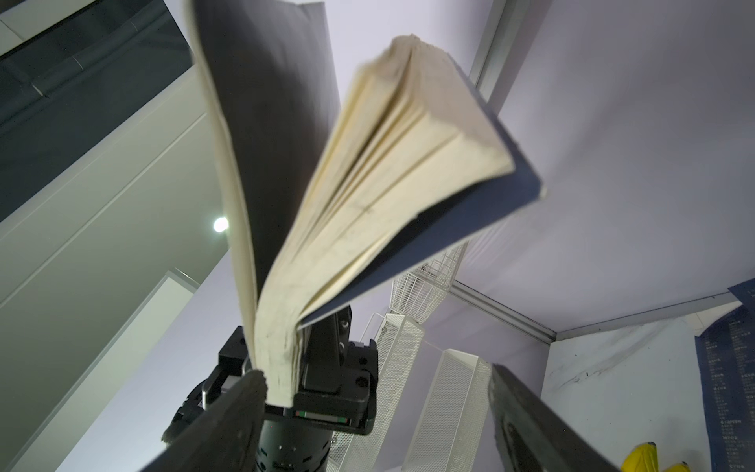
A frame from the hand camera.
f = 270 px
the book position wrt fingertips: left: 1 cm, up: 7 cm, back: 0 cm
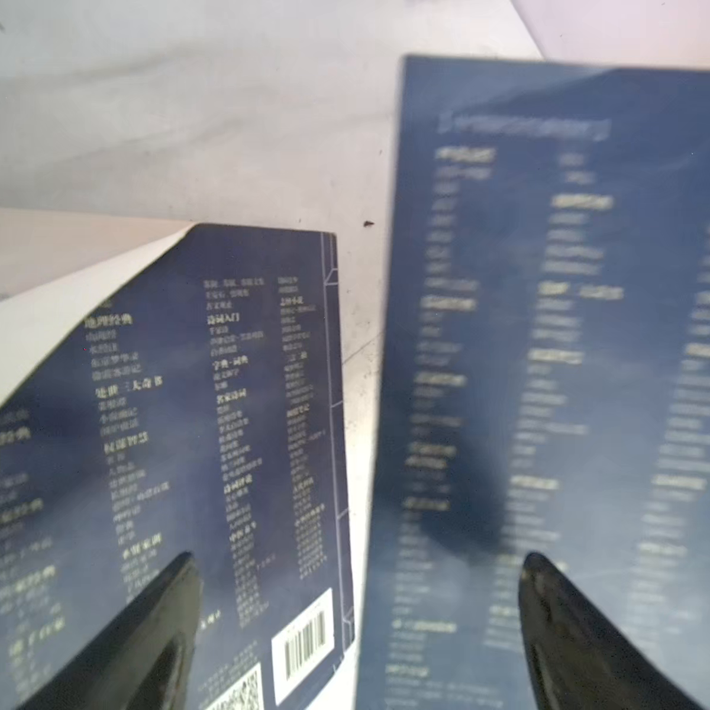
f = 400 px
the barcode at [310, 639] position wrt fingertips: left: 2 cm, down: 10 cm, forward: 4 cm
